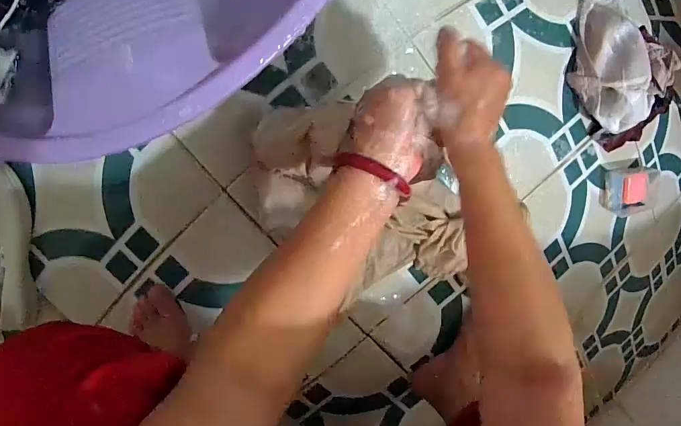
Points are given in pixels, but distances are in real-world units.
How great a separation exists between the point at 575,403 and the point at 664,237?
0.71 metres

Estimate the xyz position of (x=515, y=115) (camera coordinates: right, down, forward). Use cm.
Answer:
(24.9, -14.6, 54.8)

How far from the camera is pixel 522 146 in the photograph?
56.1 centimetres

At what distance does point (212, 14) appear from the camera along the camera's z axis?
353 mm

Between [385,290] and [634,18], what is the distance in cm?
63.0

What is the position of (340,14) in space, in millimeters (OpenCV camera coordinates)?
(-2, -243, 463)

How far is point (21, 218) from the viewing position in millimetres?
406

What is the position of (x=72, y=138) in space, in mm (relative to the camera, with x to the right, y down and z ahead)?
(-226, -69, 292)

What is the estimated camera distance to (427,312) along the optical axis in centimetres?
61.2

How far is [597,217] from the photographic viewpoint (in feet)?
2.08

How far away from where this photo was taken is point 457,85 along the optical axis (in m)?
0.32

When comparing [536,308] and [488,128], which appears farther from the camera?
[488,128]

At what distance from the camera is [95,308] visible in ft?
1.56

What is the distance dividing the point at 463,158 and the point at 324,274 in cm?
15.4

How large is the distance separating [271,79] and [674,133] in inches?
30.19

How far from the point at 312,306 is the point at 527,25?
19.44 inches

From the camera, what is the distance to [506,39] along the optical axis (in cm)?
50.7

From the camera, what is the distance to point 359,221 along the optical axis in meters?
0.32

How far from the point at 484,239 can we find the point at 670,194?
67.1cm
